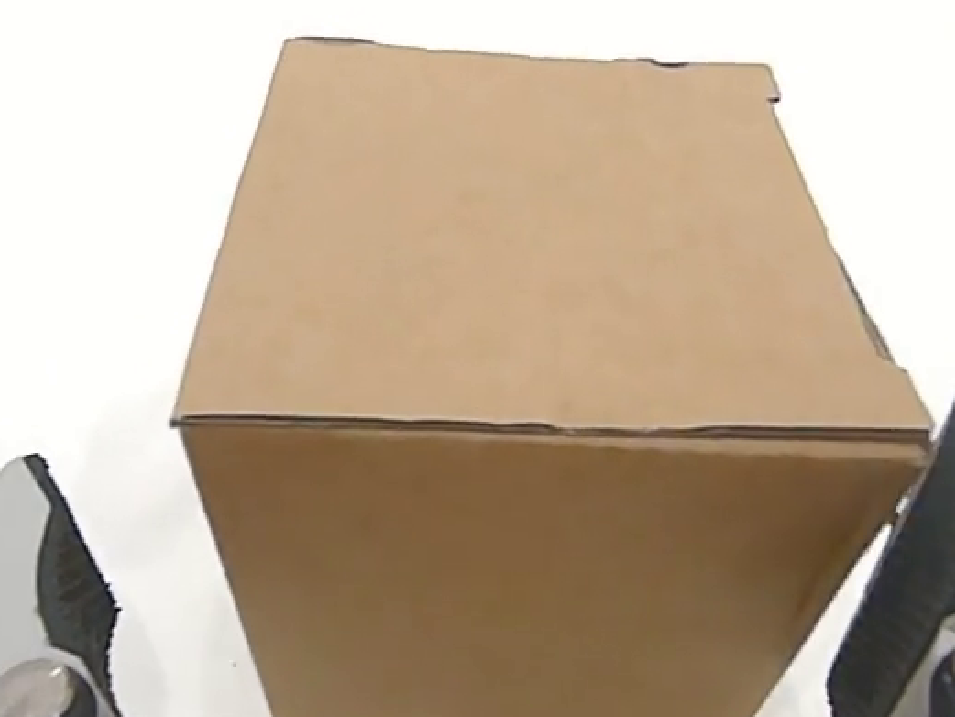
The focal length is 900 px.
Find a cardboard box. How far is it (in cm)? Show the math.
Location: (547, 417)
Opposite edges: (186, 379), (929, 423)
Size in the image = √((929 − 186)² + (423 − 379)²) = 744 px
Real size ≈ 7.7 cm
Distance from the camera = focal length × real size ÷ size in the image = 900 × 7.7 ÷ 744 = 9.3 cm
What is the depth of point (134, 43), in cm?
30.2
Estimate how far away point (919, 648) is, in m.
0.085
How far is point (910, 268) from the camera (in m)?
0.254
